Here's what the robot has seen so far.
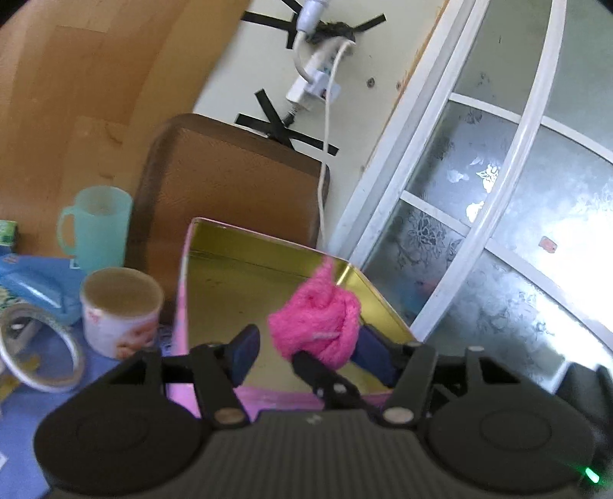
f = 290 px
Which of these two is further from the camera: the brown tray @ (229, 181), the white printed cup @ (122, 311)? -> The brown tray is more distant.
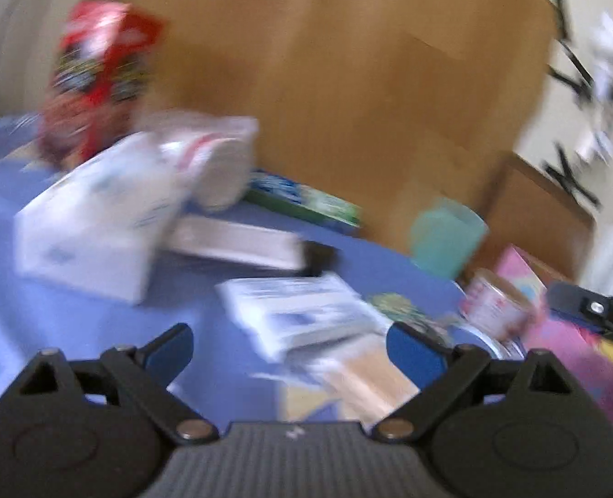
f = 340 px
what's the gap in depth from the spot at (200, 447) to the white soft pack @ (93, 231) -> Just about 0.100m.
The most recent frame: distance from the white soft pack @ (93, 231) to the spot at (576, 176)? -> My estimate is 0.742m.
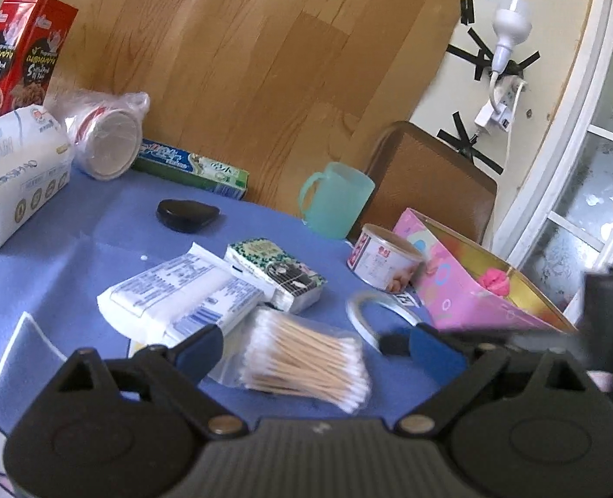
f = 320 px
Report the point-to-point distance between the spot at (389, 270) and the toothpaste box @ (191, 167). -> The distance is about 0.284m.
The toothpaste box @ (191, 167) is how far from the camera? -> About 0.399m.
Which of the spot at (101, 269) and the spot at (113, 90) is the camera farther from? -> The spot at (113, 90) is further.
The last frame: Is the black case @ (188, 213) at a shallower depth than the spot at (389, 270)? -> yep
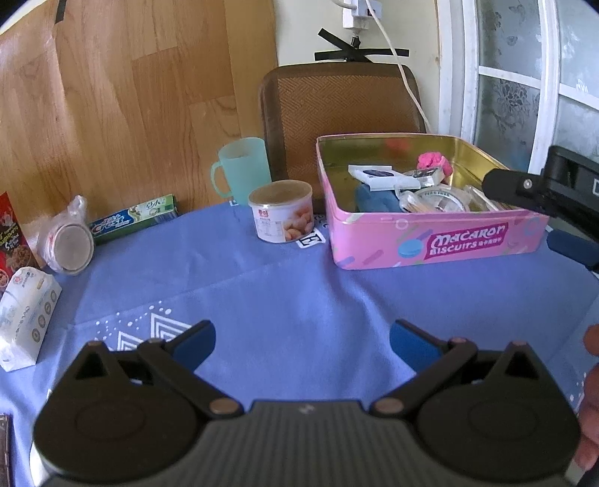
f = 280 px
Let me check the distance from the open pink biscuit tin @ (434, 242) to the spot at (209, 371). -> That's roughly 0.242m.
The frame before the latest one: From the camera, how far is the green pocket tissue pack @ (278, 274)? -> 0.237m.
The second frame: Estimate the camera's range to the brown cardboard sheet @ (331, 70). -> 0.418m.
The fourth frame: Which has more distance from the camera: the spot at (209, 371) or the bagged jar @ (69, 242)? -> the bagged jar @ (69, 242)
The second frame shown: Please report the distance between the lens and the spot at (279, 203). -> The depth is 0.412m.
